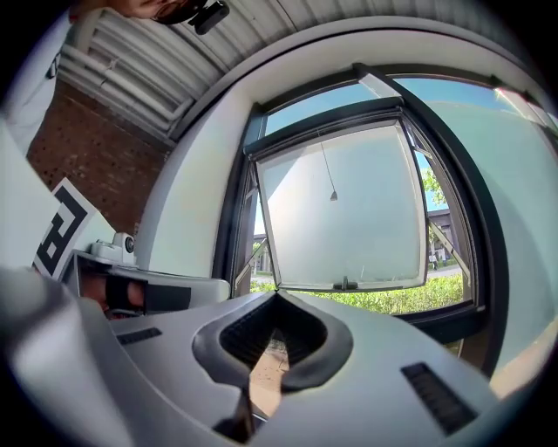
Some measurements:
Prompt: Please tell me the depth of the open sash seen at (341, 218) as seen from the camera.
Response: About 59.3 cm.

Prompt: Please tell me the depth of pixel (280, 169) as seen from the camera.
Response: About 71.6 cm.

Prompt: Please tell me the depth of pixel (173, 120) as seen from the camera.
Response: About 92.3 cm.

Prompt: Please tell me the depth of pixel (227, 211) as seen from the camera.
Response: About 57.8 cm.

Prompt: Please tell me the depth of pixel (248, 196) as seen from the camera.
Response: About 65.6 cm.

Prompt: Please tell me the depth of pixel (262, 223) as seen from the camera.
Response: About 76.9 cm.

